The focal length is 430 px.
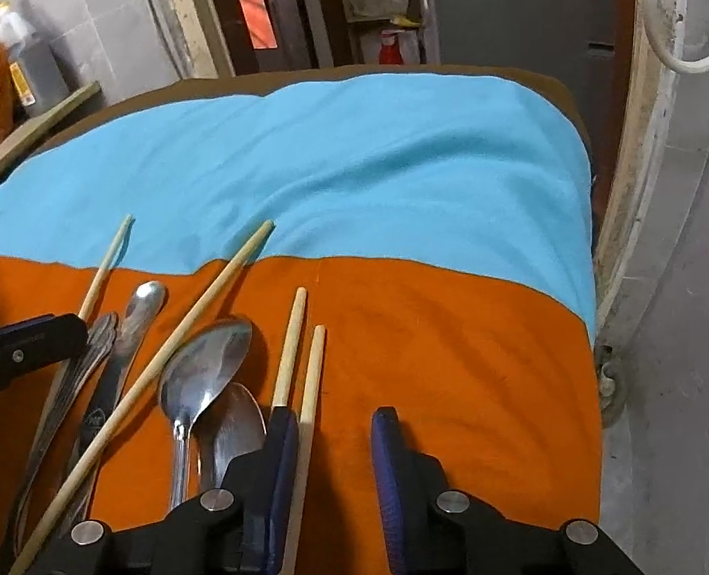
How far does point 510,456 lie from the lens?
4.51 inches

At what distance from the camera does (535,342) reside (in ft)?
0.475

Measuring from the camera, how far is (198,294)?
17.5cm

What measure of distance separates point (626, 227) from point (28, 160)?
896mm

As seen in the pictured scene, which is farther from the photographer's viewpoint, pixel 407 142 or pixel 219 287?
pixel 407 142

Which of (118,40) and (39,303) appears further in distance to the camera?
(118,40)

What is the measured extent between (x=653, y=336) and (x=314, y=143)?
0.831 metres

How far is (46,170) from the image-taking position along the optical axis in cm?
28.4

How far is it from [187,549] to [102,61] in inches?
32.57

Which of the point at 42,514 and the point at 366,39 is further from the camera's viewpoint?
the point at 366,39

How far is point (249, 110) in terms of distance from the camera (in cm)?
25.3

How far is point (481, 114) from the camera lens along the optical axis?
207 millimetres

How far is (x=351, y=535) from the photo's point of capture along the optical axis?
10.3 centimetres

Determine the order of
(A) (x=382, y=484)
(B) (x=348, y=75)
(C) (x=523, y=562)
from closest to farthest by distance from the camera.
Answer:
(C) (x=523, y=562), (A) (x=382, y=484), (B) (x=348, y=75)

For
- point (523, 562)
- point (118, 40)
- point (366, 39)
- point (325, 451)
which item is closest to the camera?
point (523, 562)

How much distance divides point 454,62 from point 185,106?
774mm

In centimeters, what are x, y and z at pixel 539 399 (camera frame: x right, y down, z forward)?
(6.2, 3.6, 13.0)

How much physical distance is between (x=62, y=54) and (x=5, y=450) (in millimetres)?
800

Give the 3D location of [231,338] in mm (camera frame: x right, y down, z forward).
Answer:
(-45, 18, 151)

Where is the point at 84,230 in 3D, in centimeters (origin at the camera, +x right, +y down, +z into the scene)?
(-16.8, -3.8, 22.7)

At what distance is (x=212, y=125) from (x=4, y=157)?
49.9cm

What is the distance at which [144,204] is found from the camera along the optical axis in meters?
0.228

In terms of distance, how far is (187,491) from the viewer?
113 mm
